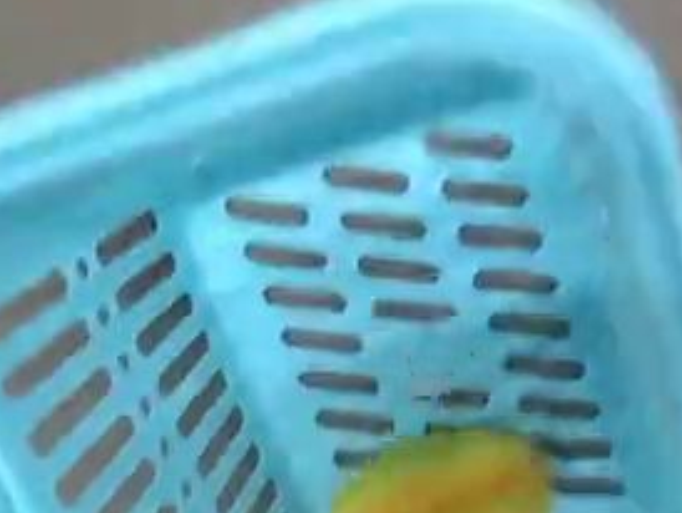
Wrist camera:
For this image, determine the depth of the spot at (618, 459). 445 mm
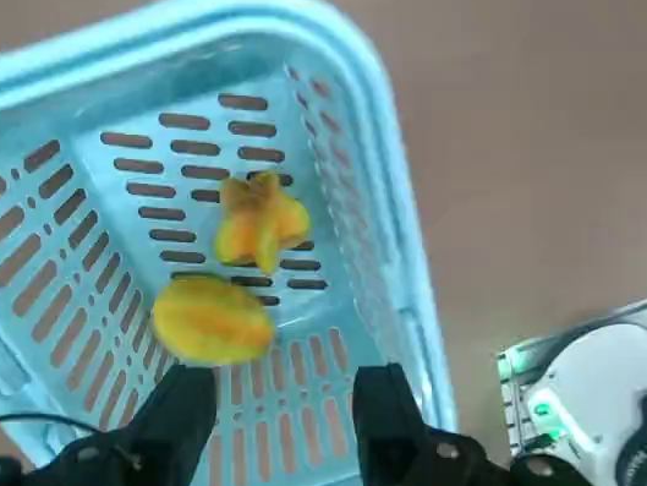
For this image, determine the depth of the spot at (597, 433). 463 mm
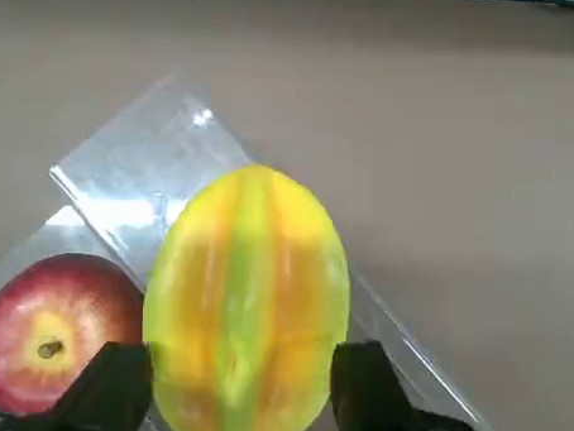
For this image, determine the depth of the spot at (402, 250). 373 mm
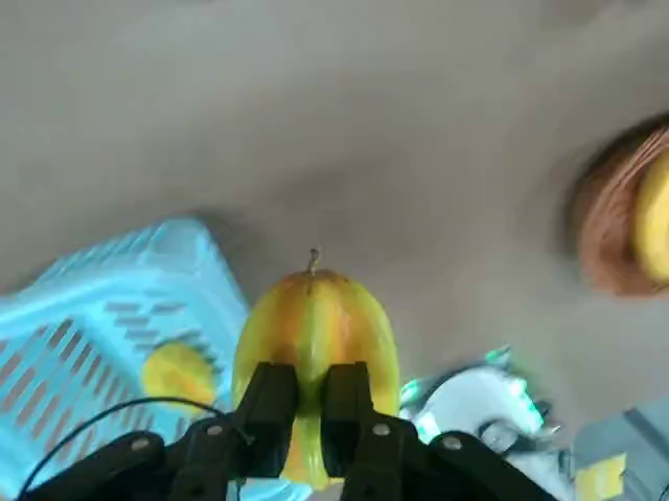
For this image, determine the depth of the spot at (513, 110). 444 mm
